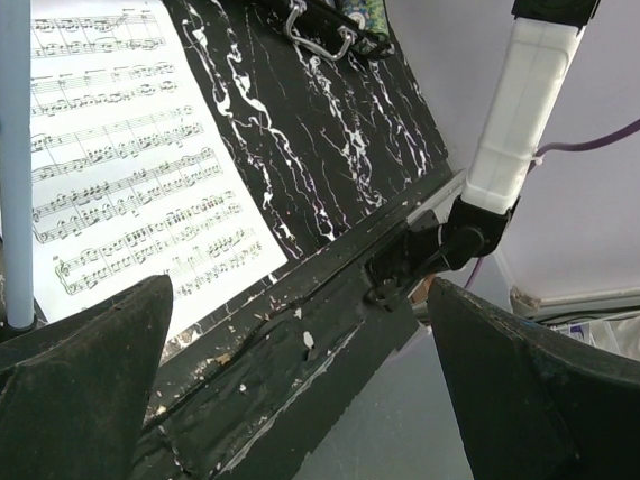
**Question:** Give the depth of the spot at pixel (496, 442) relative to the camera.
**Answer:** 3.9 inches

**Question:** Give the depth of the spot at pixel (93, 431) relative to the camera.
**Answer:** 3.7 inches

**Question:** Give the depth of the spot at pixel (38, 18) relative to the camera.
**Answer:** 12.7 inches

